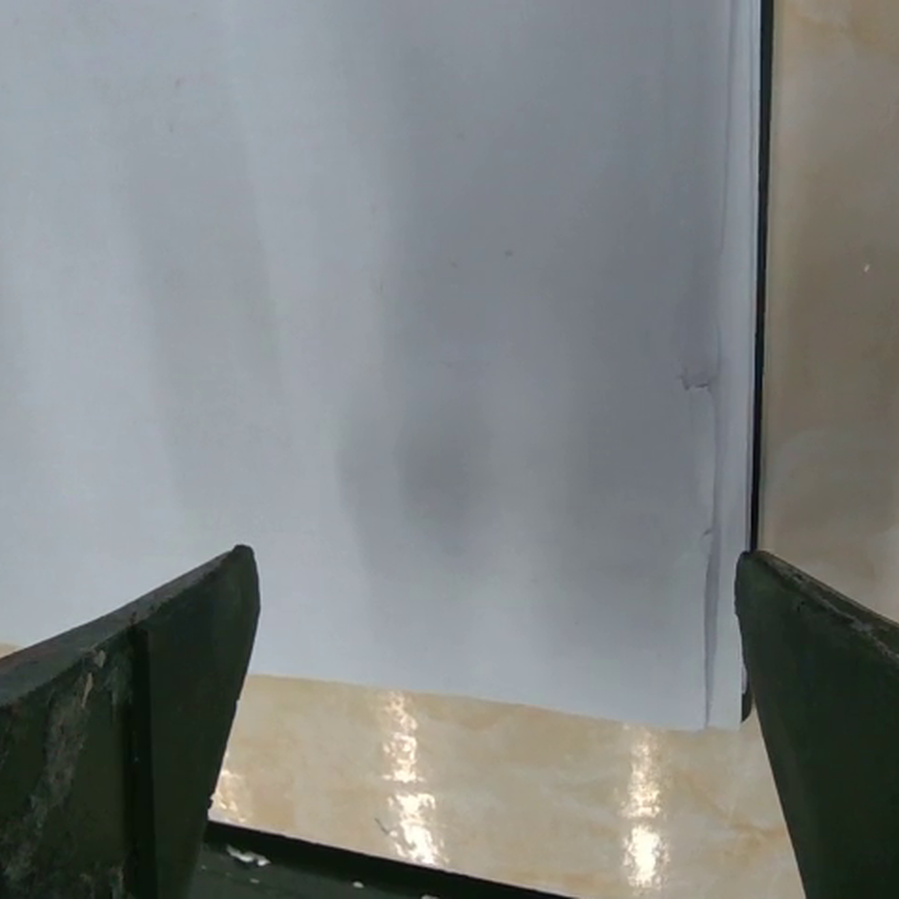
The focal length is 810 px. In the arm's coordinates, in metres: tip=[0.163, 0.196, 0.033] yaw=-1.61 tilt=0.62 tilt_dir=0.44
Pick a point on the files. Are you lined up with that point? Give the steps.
Files: pixel (283, 281)
Spot straight below the gripper: (529, 520)
Error right in the image ≈ -0.052 m
Error up in the image ≈ 0.048 m
Image right, in the arm's axes = (cos(yaw), sin(yaw)) = (cos(-1.61), sin(-1.61)) = (-0.039, -0.999)
Image up, in the arm's axes = (-sin(yaw), cos(yaw)) = (0.999, -0.039)
Move = error right × image right + error up × image up = -0.052 × (-0.039, -0.999) + 0.048 × (0.999, -0.039) = (0.050, 0.050) m
Target = tip + move = (0.163, 0.196) + (0.050, 0.050) = (0.213, 0.246) m
Distance to move = √(0.050² + 0.050²) = 0.071 m
Lined up (within 0.02 m)? 0.071 ≥ 0.02, so no
